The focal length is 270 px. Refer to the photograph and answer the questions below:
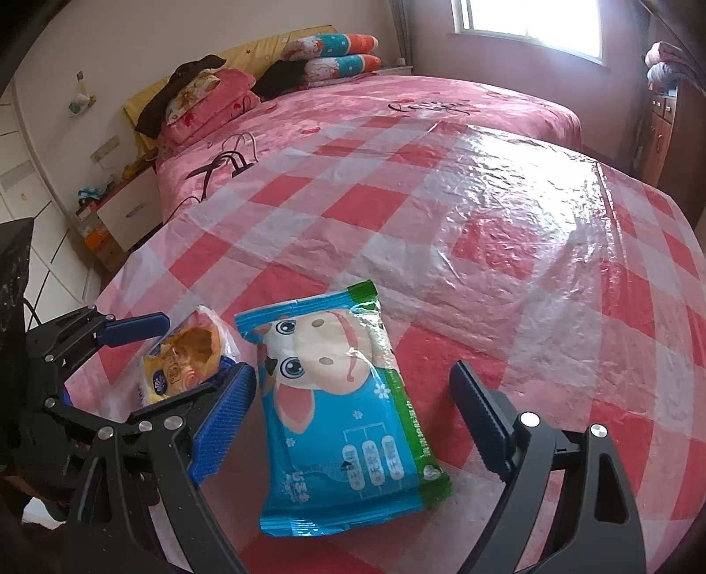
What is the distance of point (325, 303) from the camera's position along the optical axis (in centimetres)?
13.6

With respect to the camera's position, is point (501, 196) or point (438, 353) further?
point (501, 196)

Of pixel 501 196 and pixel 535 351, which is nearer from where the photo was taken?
pixel 535 351

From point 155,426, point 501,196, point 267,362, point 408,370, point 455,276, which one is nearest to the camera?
point 155,426

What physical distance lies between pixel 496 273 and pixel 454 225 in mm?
52

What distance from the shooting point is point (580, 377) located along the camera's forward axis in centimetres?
10.0

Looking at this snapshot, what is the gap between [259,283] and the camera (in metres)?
0.182

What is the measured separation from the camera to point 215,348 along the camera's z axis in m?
0.137

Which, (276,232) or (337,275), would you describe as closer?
(337,275)

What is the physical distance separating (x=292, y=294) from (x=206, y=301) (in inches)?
2.84

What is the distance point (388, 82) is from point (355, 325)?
1.690 metres

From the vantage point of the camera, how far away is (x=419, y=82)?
3.870 feet

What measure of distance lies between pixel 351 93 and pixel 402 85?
286 mm

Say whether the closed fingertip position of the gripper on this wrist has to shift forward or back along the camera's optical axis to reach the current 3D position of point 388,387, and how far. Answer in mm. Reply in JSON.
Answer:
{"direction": "back", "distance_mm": 26}

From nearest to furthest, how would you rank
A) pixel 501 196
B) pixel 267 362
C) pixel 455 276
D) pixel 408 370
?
pixel 267 362 < pixel 408 370 < pixel 455 276 < pixel 501 196

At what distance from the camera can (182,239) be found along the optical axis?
0.782 ft

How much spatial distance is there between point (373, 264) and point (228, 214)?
0.180 meters

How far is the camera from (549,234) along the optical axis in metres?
0.164

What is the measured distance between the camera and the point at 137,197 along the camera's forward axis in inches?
50.28

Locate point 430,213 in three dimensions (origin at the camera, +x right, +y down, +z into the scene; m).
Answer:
(0.058, -0.061, 0.198)

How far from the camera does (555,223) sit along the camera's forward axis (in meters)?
0.171

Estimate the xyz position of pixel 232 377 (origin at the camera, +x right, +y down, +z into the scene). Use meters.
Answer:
(-0.048, 0.033, 0.096)

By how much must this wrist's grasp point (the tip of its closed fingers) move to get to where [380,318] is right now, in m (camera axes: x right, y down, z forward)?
(0.010, -0.024, 0.000)

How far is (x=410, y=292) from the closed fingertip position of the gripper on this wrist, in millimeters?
54

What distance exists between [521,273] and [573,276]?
1.64 inches

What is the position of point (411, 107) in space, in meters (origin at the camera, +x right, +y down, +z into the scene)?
(0.177, -0.596, 0.716)

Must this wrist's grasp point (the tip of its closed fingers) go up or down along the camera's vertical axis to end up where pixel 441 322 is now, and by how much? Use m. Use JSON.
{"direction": "up", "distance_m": 0.021}
